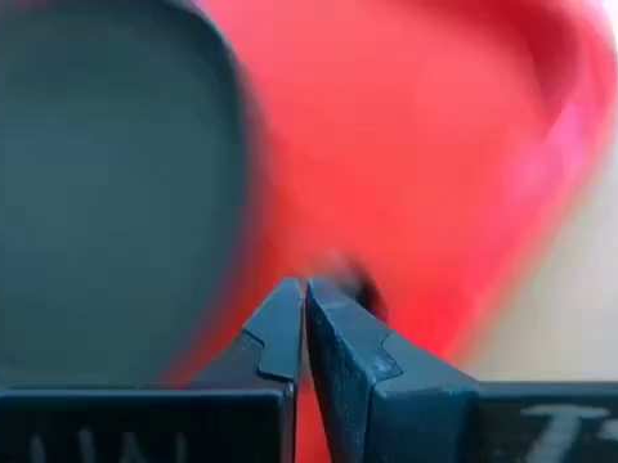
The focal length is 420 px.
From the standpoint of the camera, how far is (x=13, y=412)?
3.2 centimetres

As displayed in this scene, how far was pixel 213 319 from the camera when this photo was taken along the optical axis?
195 millimetres

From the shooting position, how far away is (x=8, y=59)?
0.238 meters

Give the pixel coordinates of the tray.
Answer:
(428, 169)

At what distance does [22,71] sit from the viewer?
0.771 ft

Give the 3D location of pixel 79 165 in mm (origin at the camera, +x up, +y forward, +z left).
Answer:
(37, 220, 126)

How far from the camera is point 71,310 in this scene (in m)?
0.211

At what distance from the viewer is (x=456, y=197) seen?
0.649ft

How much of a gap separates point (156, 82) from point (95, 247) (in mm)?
95

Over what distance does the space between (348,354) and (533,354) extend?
5.95 inches

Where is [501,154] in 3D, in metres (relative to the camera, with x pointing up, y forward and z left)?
(0.035, 0.199, -0.087)

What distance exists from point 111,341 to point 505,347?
0.610ft

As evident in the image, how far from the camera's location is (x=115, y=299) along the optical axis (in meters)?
0.207

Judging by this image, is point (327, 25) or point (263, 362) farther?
point (327, 25)

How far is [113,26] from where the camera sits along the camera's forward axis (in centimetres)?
23.2

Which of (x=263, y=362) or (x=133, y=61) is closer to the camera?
(x=263, y=362)

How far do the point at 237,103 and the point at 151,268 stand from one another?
0.096 metres

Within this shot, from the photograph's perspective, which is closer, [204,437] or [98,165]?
[204,437]
